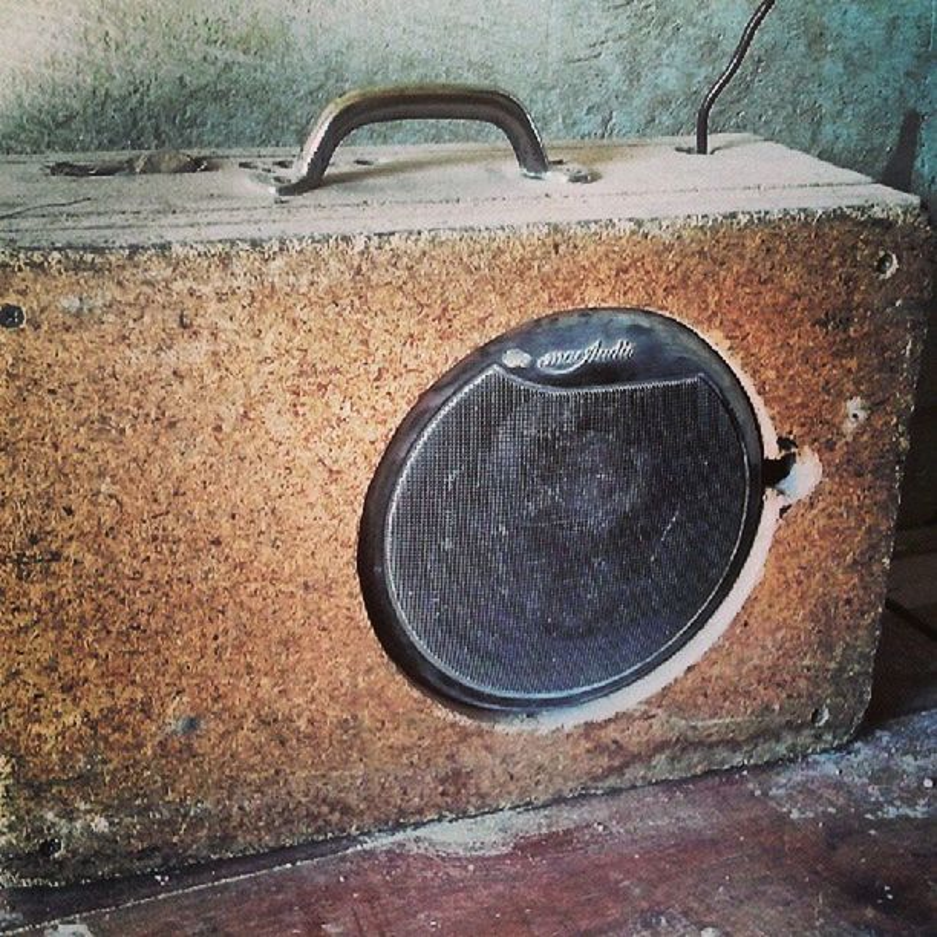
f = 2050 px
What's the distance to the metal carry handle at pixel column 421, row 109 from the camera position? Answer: roughly 830 millimetres
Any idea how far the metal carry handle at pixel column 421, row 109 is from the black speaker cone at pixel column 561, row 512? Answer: roughly 174 millimetres
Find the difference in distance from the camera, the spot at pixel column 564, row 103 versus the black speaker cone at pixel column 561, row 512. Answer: roughly 161 millimetres
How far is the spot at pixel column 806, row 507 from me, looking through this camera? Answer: roughly 896 millimetres
